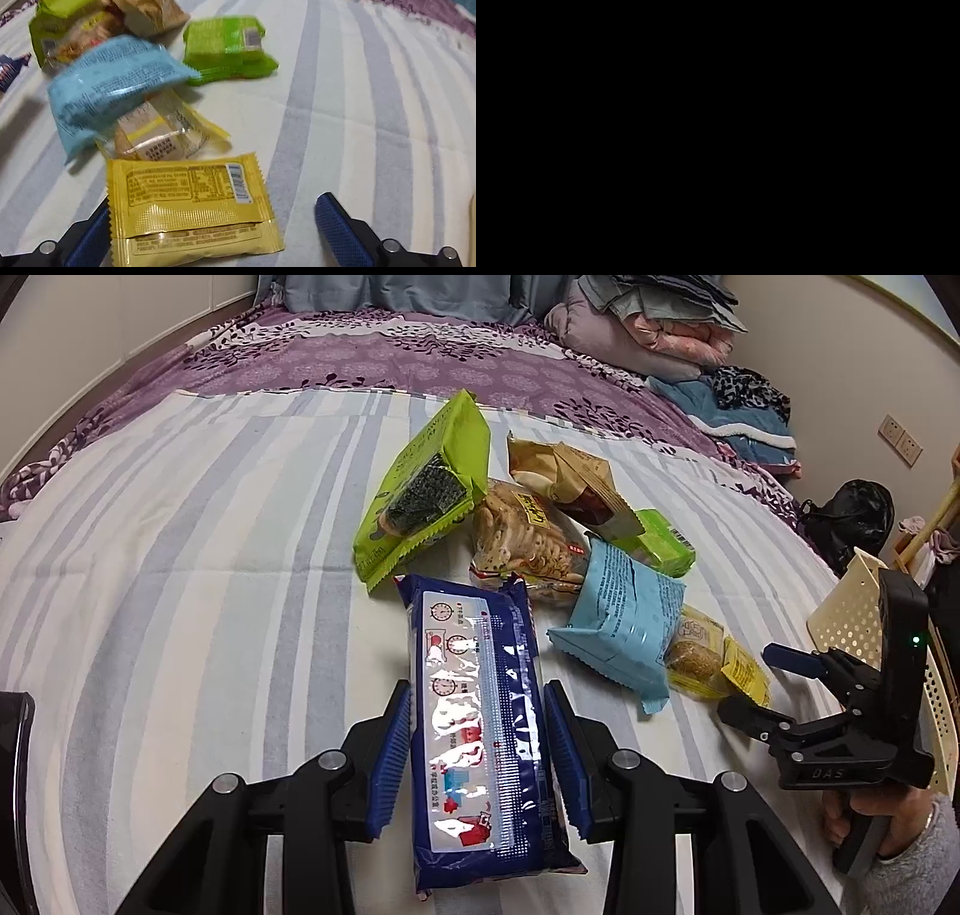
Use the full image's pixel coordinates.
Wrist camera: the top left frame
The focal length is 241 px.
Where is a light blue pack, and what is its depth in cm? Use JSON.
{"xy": [110, 88], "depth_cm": 13.4}
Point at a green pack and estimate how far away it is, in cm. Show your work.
Pixel: (227, 45)
Edge pixels: (183, 53), (262, 45)
Size in the image = sqrt((262 - 183)**2 + (53 - 45)**2) = 79 px
Real size ~ 5.5 cm
Depth = focal length * real size / size in the image = 241 * 5.5 / 79 = 16.8 cm
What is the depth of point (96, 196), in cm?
12.7
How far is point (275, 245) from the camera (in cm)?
10.3
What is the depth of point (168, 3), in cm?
19.6
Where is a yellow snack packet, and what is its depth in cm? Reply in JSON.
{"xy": [188, 209], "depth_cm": 10.0}
